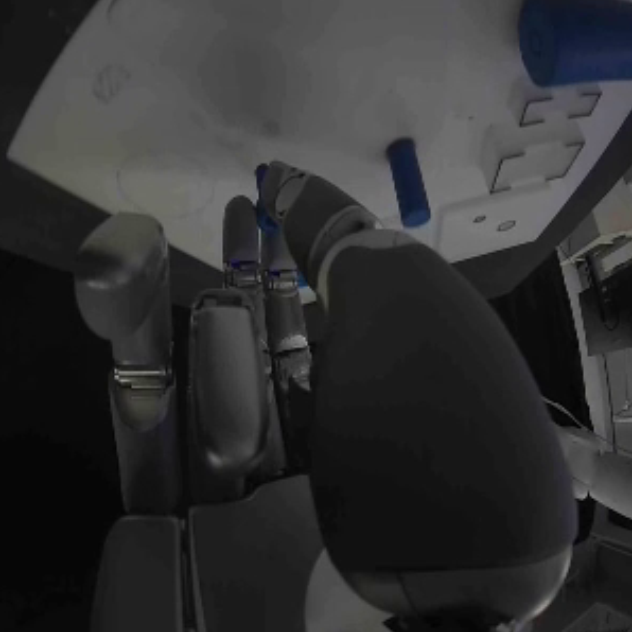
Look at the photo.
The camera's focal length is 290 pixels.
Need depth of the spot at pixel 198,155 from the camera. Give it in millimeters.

143 millimeters.

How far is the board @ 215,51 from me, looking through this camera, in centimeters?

8.3 centimeters.

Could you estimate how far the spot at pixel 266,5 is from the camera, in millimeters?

71 millimeters.

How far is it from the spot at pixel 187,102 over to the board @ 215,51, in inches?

1.0 inches.

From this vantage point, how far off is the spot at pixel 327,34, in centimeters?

8.3 centimeters.

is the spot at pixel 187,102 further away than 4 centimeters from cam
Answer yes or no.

Yes.

